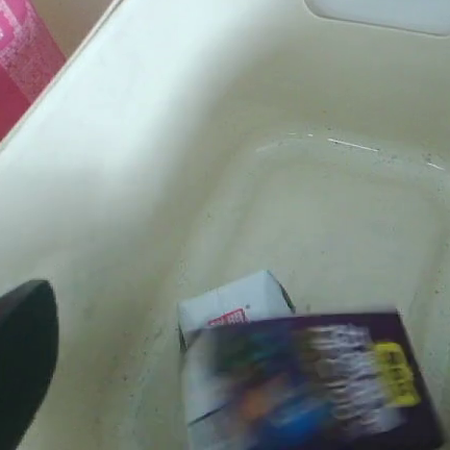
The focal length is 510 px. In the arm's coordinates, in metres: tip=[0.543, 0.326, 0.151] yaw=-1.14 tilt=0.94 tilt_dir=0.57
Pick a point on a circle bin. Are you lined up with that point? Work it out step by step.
Circle bin: pixel (367, 126)
Spot straight below the gripper: (316, 415)
Gap right in the image ~ 0.037 m
Gap up in the image ~ 0.156 m
Image right, in the arm's axes = (cos(yaw), sin(yaw)) = (cos(-1.14), sin(-1.14)) = (0.418, -0.909)
Image up, in the arm's axes = (-sin(yaw), cos(yaw)) = (0.909, 0.418)
Move = gap right * image right + gap up * image up = 0.037 * (0.418, -0.909) + 0.156 * (0.909, 0.418) = (0.157, 0.032) m
Goal = tip + move = (0.543, 0.326) + (0.157, 0.032) = (0.700, 0.358) m
Length of the move = sqrt(0.157**2 + 0.032**2) = 0.160 m
Lined up (within 0.02 m)? 0.160 >= 0.02, so no
